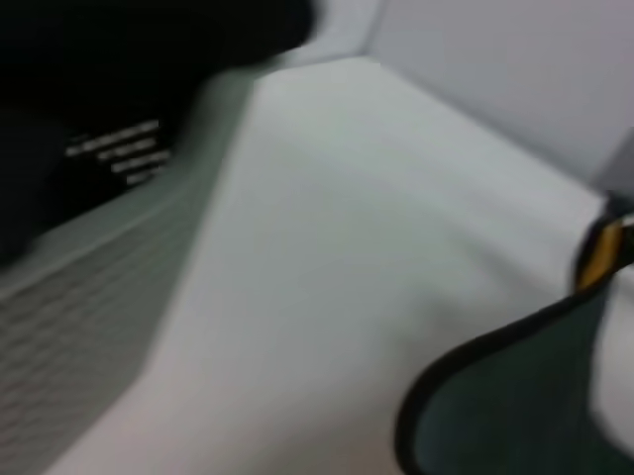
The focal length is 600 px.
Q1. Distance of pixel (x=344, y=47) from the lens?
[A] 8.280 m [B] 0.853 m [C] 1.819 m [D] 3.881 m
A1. [B]

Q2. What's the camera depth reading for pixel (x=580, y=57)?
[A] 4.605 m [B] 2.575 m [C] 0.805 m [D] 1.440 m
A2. [C]

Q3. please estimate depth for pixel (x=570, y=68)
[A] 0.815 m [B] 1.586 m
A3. [A]

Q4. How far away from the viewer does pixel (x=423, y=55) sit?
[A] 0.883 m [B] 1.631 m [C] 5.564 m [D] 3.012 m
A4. [A]

